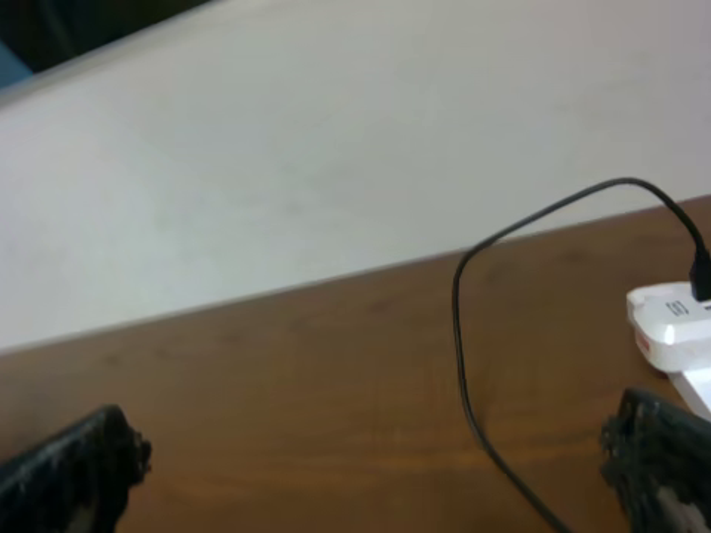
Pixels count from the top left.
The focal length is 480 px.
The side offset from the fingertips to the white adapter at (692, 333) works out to 0.208 metres right.
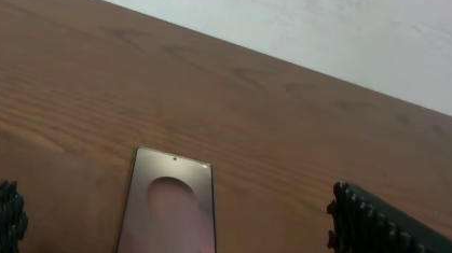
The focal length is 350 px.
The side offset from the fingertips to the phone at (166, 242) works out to 0.014 metres left.
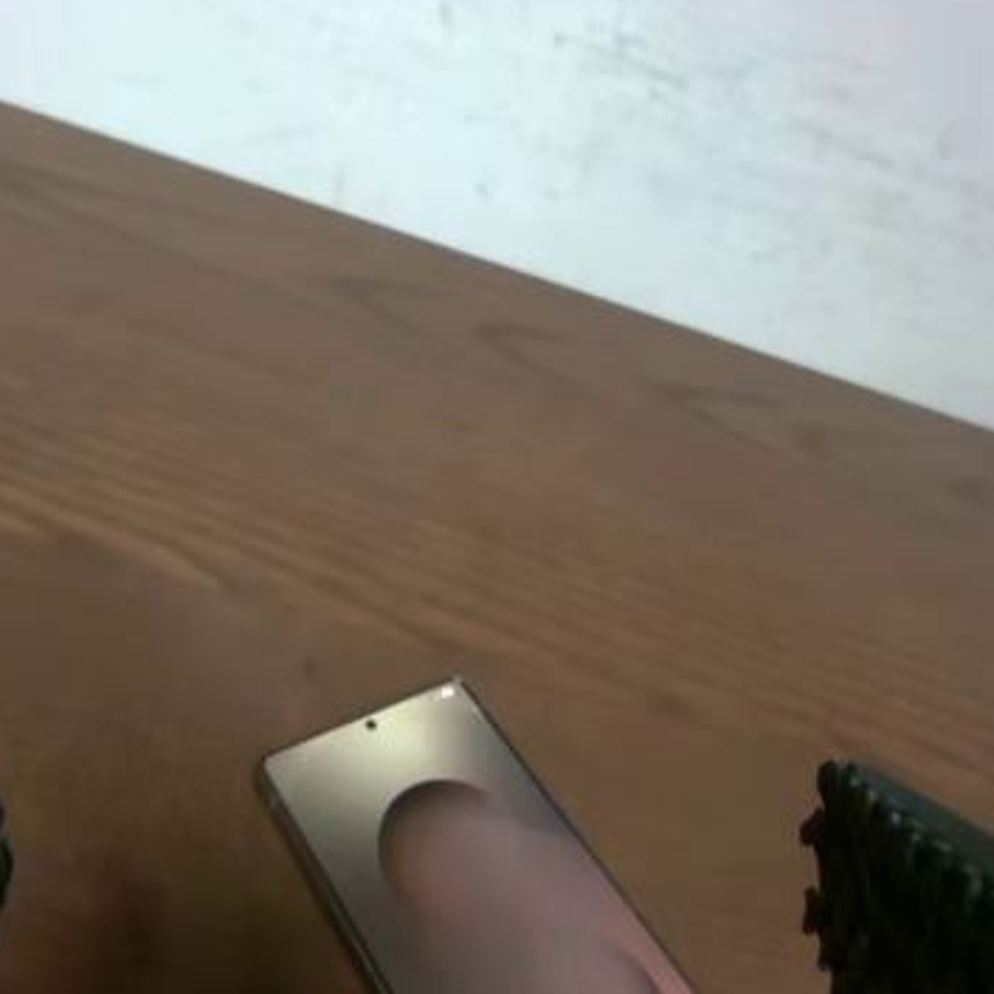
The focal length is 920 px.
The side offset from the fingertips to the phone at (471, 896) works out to 0.013 metres right.
